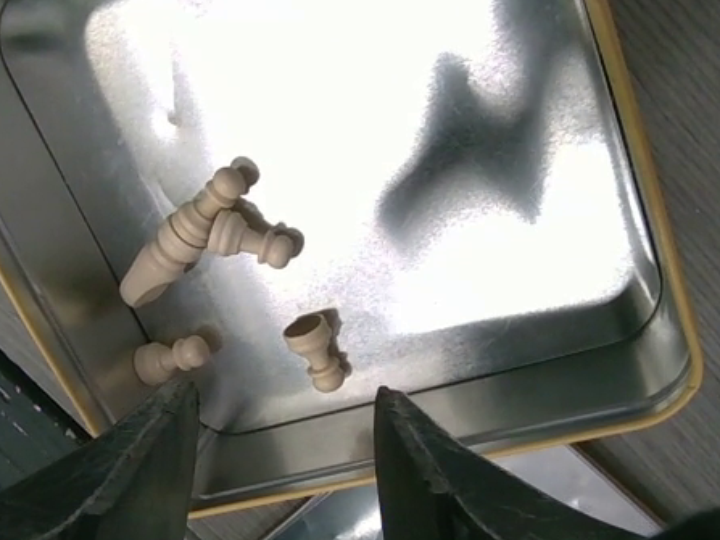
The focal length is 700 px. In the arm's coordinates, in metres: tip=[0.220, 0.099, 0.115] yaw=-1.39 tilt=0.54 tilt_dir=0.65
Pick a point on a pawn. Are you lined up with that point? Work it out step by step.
Pawn: at (161, 360)
Going straight down, the gripper lands at: (365, 256)
Gap right in the picture ≈ -0.074 m
Gap up in the picture ≈ -0.044 m
Picture right, in the arm's axes = (cos(yaw), sin(yaw)) = (cos(-1.39), sin(-1.39)) = (0.180, -0.984)
Picture up, in the arm's axes = (-sin(yaw), cos(yaw)) = (0.984, 0.180)
Move = gap right × picture right + gap up × picture up = -0.074 × (0.180, -0.984) + (-0.044) × (0.984, 0.180) = (-0.057, 0.065) m
New position = tip + move = (0.220, 0.099) + (-0.057, 0.065) = (0.163, 0.164) m
Distance to move = √((-0.057)² + 0.065²) = 0.086 m
Lined up (within 0.02 m)? 0.086 ≥ 0.02, so no
